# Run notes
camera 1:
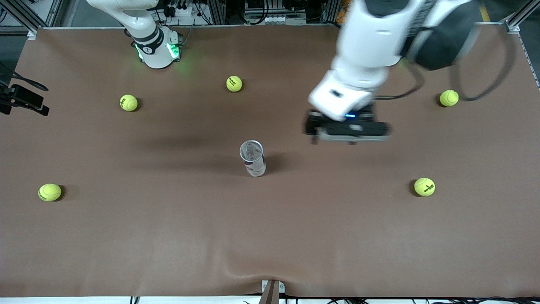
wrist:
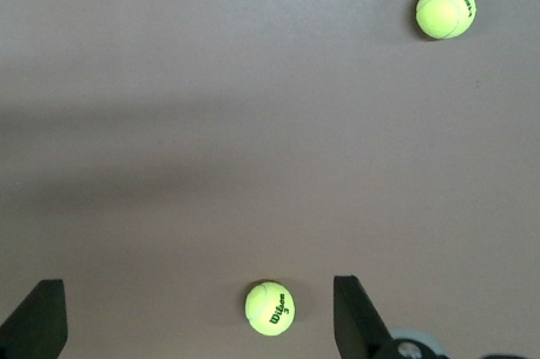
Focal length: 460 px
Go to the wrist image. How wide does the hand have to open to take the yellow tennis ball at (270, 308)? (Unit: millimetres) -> 69 millimeters.
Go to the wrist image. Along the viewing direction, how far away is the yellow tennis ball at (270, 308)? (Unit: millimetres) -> 609 millimeters.
